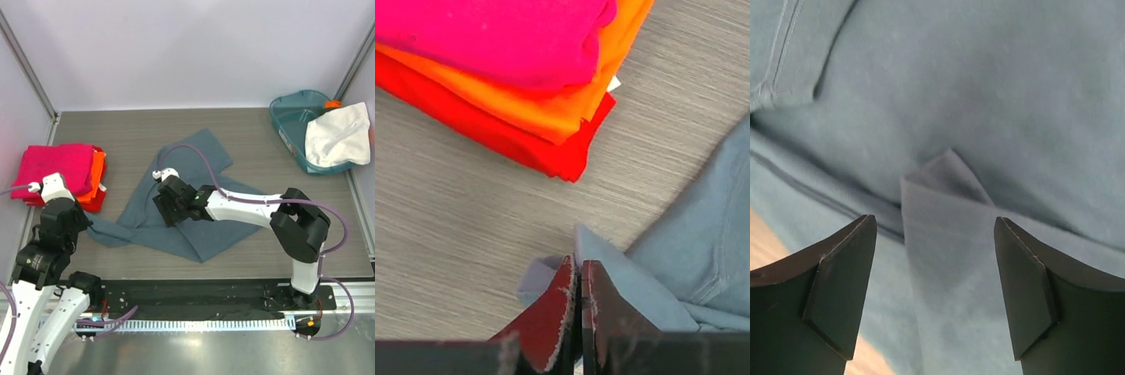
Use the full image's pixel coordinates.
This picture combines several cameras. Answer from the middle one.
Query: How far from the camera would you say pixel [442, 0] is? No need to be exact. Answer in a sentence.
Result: Pixel [442, 0] appears at a camera distance of 25 cm.
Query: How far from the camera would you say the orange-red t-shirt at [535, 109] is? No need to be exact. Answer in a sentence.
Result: The orange-red t-shirt at [535, 109] appears at a camera distance of 28 cm.
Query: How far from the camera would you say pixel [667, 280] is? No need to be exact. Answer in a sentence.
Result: Pixel [667, 280] appears at a camera distance of 35 cm.
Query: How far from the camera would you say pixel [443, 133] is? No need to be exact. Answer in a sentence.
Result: Pixel [443, 133] appears at a camera distance of 37 cm.
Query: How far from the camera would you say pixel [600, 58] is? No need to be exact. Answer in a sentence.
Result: Pixel [600, 58] appears at a camera distance of 29 cm.
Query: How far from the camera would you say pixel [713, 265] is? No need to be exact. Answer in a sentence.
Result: Pixel [713, 265] appears at a camera distance of 36 cm.
